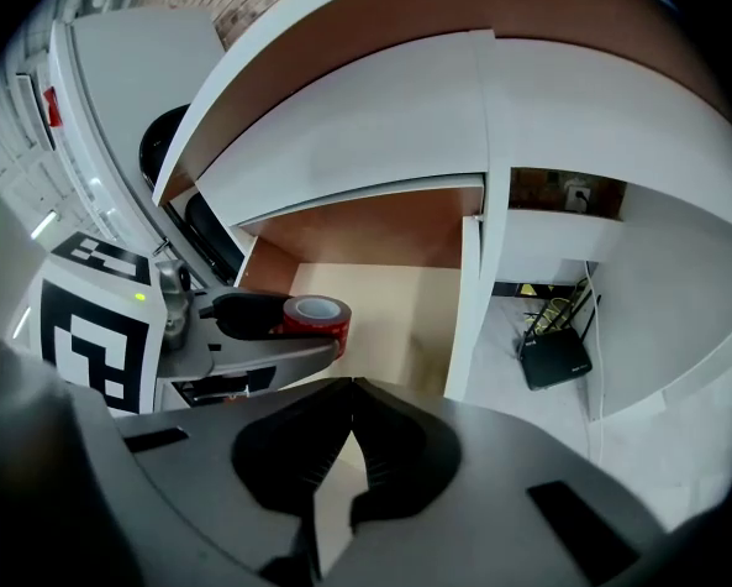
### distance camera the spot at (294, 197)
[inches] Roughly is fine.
6 inches

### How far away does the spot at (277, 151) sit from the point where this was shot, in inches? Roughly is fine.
4 inches

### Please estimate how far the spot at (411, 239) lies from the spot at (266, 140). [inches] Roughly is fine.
6 inches

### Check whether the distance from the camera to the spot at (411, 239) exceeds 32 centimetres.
No

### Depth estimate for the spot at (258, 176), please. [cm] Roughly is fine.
14 centimetres

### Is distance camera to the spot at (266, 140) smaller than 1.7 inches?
No

